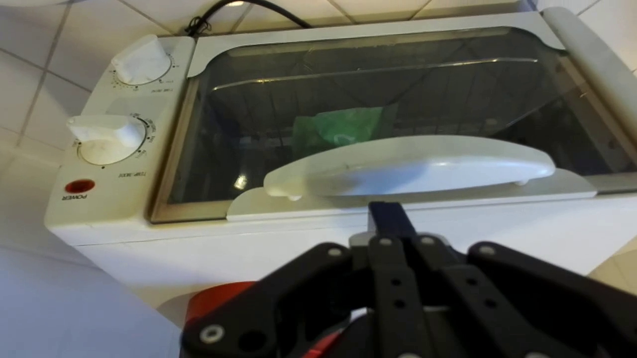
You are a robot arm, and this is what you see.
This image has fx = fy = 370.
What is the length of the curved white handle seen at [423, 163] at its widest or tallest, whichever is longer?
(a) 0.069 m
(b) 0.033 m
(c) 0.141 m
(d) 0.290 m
(c) 0.141 m

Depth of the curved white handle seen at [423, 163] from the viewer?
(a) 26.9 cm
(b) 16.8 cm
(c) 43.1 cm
(b) 16.8 cm

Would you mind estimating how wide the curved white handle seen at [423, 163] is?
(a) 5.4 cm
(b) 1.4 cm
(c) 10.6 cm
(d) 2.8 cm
(d) 2.8 cm

